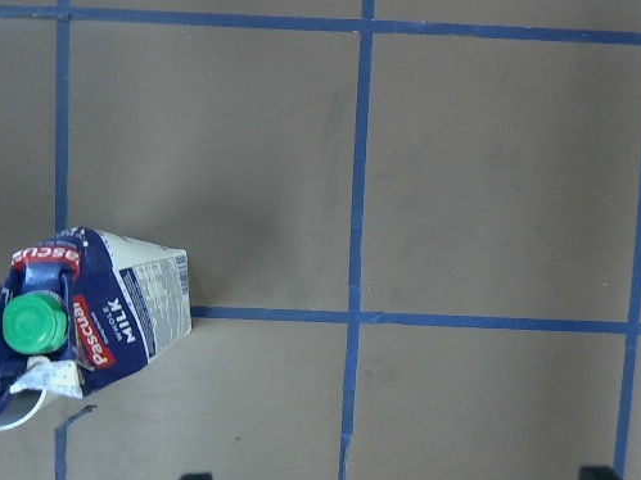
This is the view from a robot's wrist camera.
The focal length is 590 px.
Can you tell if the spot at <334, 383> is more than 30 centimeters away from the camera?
yes
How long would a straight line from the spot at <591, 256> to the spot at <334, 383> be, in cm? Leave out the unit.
24.1
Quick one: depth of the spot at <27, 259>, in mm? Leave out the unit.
334
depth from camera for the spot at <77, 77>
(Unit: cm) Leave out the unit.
49.5
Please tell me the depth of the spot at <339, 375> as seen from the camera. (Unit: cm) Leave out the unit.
50.1
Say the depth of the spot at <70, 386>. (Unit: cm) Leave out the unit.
30.2
